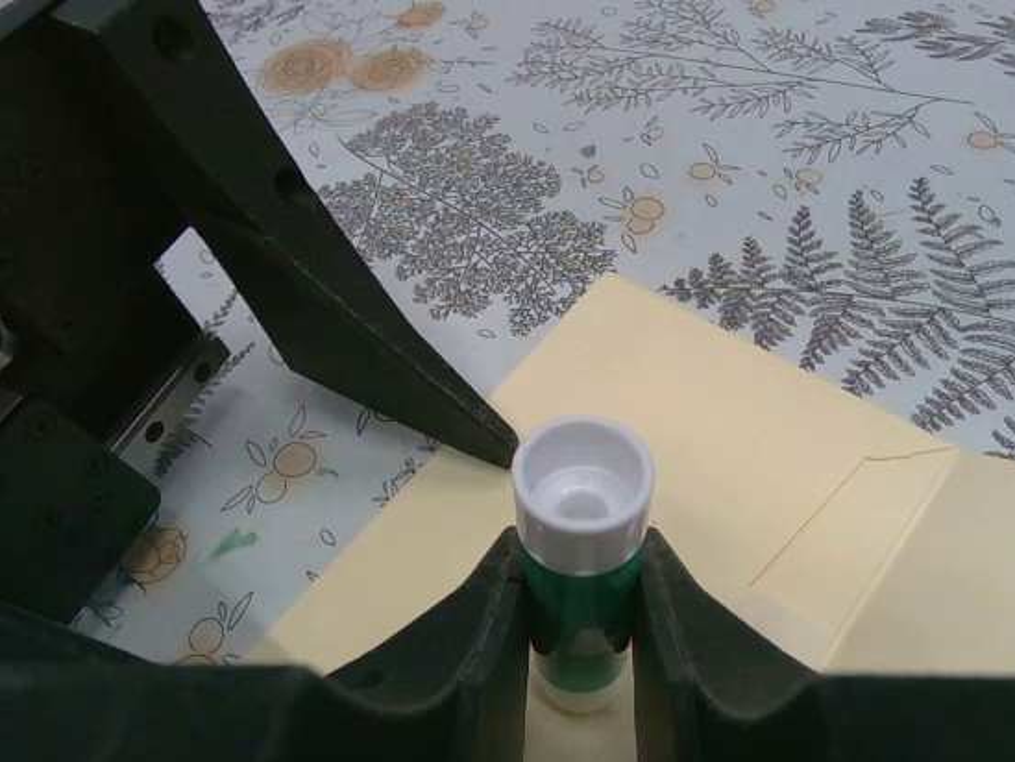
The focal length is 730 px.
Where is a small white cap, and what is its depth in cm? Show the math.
Position in the image: (583, 470)
Edge pixels: (583, 417), (583, 574)
Apparent span = 574 - 417 = 157 px
Real span ≈ 2.2 cm
Depth = focal length · real span / apparent span = 730 · 2.2 / 157 = 10.2 cm
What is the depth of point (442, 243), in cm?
23.8
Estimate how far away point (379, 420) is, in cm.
20.6
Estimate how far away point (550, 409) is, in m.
0.199
